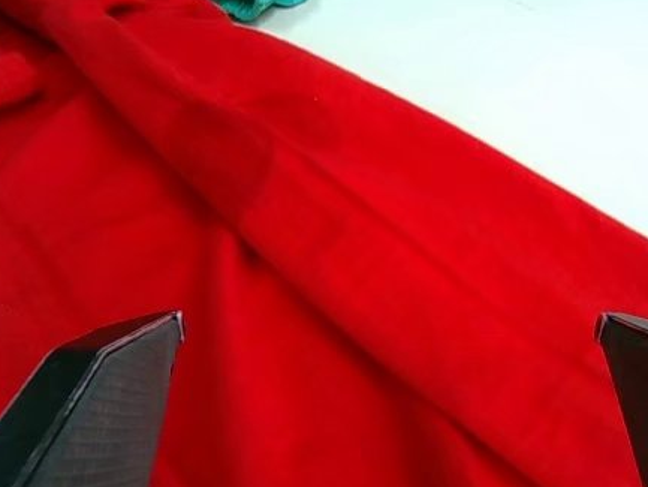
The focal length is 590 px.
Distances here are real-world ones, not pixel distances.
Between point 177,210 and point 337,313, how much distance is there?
2.77 inches

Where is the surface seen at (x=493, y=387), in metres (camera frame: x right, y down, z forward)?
(0.048, 0.041, 0.161)

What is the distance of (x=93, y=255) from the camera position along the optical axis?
0.192 m

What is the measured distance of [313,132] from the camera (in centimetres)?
22.5

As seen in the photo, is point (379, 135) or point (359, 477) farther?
point (379, 135)

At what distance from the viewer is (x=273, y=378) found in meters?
0.166

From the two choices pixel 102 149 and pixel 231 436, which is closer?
pixel 231 436

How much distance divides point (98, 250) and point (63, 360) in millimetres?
128

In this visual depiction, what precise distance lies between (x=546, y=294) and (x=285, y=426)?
0.303ft

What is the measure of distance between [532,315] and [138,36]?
0.184 m

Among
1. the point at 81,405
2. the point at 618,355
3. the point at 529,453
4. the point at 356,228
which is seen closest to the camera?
the point at 81,405

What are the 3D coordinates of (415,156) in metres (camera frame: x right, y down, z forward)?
(0.035, -0.033, 0.222)

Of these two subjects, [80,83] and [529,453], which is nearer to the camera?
[529,453]

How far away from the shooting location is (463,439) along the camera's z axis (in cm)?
15.2

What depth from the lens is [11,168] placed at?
8.32 inches

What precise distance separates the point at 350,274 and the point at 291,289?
0.067 ft

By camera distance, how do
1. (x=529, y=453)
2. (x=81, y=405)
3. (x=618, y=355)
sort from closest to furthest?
(x=81, y=405) < (x=618, y=355) < (x=529, y=453)

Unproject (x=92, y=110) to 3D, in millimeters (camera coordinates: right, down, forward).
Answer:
(-88, -50, 230)

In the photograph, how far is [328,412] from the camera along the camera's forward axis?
0.531 ft

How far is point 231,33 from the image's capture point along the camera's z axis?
246 mm

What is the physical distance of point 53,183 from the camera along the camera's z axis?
210 millimetres

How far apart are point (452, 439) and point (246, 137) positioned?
0.397 ft

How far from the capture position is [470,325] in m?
0.174
